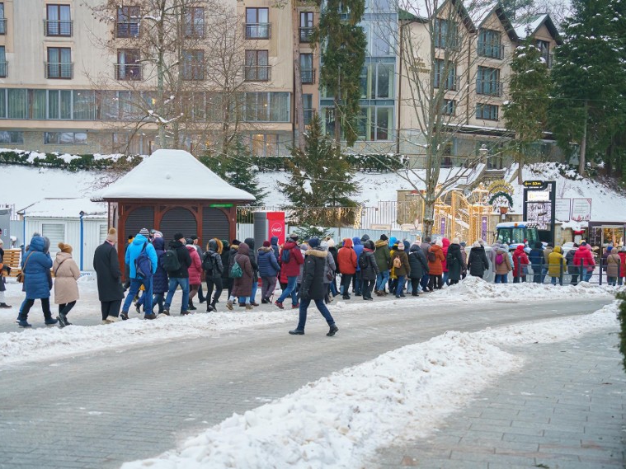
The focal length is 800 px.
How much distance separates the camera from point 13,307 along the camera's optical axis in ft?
57.4

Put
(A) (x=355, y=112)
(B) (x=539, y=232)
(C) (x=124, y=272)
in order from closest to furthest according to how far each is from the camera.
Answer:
(C) (x=124, y=272)
(B) (x=539, y=232)
(A) (x=355, y=112)

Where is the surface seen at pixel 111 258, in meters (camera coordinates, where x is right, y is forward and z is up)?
(-3.65, 14.45, -0.43)

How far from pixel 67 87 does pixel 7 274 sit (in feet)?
126

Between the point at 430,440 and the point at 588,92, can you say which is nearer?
the point at 430,440

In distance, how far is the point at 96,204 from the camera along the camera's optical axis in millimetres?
34082

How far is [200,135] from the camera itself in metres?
40.8

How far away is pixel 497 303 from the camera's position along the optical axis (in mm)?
21836

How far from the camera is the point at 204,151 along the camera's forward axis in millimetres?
43004

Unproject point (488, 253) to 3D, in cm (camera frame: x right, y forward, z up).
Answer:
(596, 2711, -64)

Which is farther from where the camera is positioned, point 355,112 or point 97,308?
point 355,112

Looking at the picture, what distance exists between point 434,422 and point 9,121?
172ft

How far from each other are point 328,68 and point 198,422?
43620mm

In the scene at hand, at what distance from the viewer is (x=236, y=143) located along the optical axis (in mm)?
44699

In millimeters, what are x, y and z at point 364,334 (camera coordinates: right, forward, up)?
(946, 14520, -1817)

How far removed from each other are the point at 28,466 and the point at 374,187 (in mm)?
44958

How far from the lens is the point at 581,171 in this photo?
56.5 meters

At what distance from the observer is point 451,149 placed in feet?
185

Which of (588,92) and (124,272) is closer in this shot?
(124,272)

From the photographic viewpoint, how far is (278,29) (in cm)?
5415

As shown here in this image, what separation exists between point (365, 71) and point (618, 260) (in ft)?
101

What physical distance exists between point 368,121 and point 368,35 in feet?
18.7

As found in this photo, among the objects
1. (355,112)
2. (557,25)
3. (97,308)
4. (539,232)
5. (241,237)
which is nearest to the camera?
(97,308)
